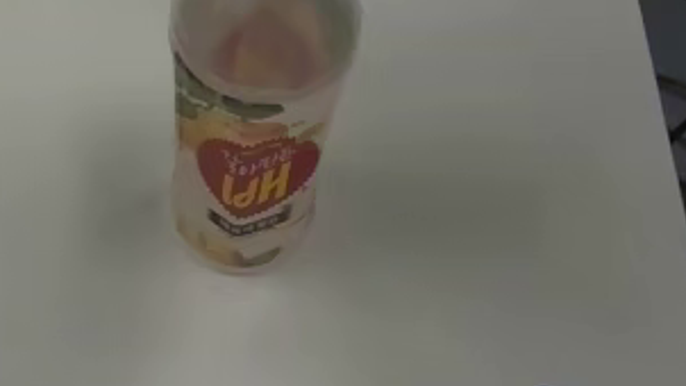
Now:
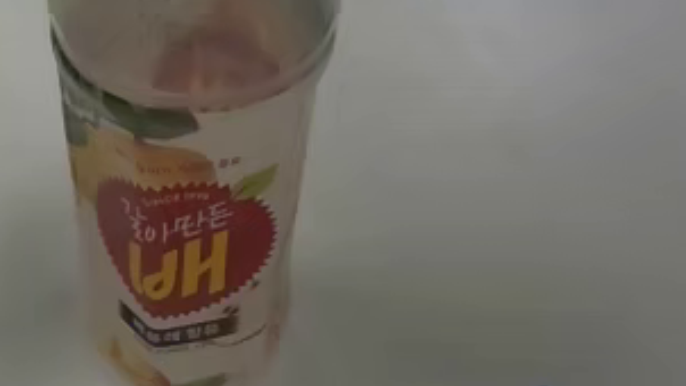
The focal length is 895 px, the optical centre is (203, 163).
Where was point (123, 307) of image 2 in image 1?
[211, 212]
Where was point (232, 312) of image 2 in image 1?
[288, 207]
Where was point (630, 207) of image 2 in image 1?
[544, 86]
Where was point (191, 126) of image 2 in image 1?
[278, 109]
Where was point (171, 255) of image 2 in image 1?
[254, 181]
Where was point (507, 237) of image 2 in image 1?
[458, 119]
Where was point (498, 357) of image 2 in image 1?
[459, 209]
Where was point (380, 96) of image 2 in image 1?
hidden
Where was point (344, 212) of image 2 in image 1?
[338, 114]
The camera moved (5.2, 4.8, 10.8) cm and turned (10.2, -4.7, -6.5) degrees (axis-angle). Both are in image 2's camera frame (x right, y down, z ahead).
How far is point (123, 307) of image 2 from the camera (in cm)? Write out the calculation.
Same point in image 1: (211, 212)
Lens distortion: small
Without the rotation = (211, 212) rotated by (-10.2, 4.7, 6.5) degrees = (271, 380)
Disparity in x = 271 - 123 = 148 px
Pixels from centre = 271 - 203 = 68 px
Depth = (focal length * move right - pixels from centre * move ahead) / disparity = (895 * 5.2 - 68 * 10.8) / 148 = (4654 - 734.4) / 148 = 3919.6 / 148 = 26.5 cm
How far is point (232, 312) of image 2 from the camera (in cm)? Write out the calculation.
Same point in image 1: (288, 207)
Lens distortion: small
Without the rotation = (288, 207) rotated by (-10.2, 4.7, 6.5) degrees = (351, 385)
Disparity in x = 351 - 232 = 119 px
Pixels from centre = 351 - 203 = 148 px
Depth = (focal length * move right - pixels from centre * move ahead) / disparity = (895 * 5.2 - 148 * 10.8) / 119 = (4654 - 1598.4) / 119 = 3055.6 / 119 = 25.7 cm
